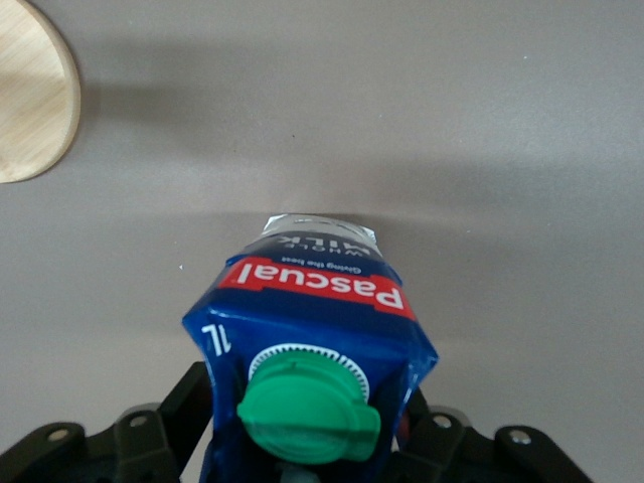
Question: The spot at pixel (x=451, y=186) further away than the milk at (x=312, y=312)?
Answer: yes

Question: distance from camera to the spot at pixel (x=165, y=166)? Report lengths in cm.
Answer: 26.9 cm

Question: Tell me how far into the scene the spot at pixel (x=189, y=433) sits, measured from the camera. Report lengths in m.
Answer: 0.130 m

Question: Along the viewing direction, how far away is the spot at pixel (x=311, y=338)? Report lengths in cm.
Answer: 9.9 cm

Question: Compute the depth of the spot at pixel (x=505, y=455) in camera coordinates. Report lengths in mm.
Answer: 97 mm

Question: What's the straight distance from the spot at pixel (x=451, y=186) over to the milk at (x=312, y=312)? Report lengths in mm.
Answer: 201 mm

